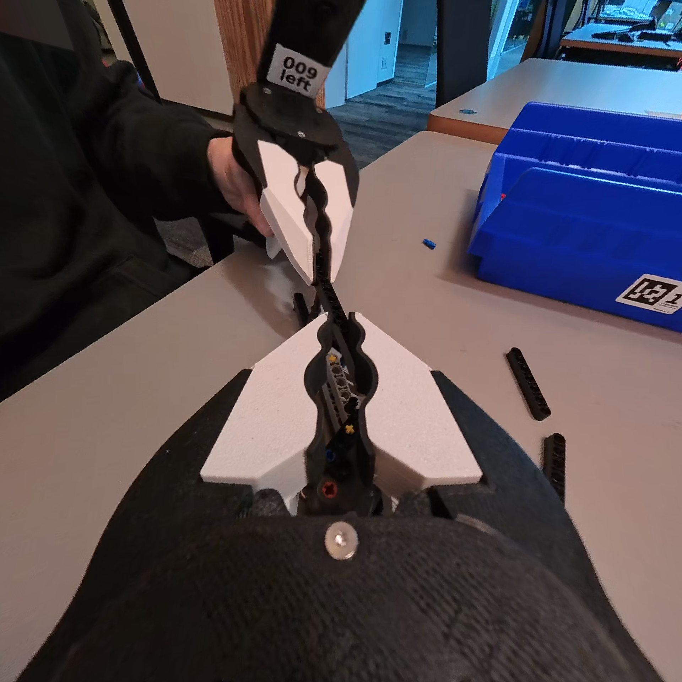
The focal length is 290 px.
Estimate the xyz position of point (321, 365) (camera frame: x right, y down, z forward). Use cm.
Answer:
(-0.7, 0.9, 10.7)

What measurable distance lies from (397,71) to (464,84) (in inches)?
196.25

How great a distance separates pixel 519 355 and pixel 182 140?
0.36m

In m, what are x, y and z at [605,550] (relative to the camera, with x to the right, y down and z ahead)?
(0.133, 0.106, 0.145)

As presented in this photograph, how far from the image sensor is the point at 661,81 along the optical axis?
937mm

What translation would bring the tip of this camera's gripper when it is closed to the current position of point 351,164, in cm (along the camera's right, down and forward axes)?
(0.8, -12.2, 6.9)

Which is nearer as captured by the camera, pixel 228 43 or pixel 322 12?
pixel 322 12

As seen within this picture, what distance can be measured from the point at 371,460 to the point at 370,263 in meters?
0.25

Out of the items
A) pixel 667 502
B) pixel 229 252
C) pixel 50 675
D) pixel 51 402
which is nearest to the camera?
pixel 50 675

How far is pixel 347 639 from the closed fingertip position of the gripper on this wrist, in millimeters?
126

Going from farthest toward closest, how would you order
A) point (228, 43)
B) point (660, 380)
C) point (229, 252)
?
1. point (228, 43)
2. point (229, 252)
3. point (660, 380)

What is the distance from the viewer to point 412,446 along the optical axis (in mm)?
70

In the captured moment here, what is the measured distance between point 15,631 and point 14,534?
0.04 meters

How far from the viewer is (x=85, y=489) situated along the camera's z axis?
154 mm

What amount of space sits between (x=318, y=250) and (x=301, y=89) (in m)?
0.13

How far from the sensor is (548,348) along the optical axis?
0.23 meters

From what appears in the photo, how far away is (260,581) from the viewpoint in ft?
0.15

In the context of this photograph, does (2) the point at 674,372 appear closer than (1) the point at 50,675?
No

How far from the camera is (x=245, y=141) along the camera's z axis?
0.597 ft

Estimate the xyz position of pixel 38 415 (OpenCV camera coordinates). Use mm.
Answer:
(-188, 46, 178)

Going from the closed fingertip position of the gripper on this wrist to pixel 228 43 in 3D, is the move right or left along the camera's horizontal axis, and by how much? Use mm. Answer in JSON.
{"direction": "left", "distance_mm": 253}

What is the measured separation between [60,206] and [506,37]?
687.8 cm

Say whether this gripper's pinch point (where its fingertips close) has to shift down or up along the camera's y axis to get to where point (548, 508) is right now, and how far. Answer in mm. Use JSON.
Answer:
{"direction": "down", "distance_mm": 48}

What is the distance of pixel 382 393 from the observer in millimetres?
86

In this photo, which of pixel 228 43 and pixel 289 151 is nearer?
pixel 289 151

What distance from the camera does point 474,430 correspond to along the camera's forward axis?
7.4 cm

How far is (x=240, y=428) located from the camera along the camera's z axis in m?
0.07
